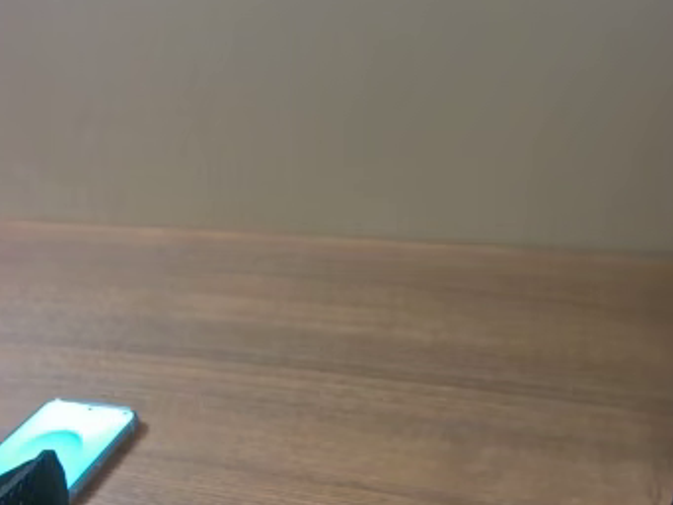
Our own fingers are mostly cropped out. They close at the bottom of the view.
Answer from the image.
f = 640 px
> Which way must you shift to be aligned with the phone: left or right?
left
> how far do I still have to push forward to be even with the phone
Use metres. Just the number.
0.237
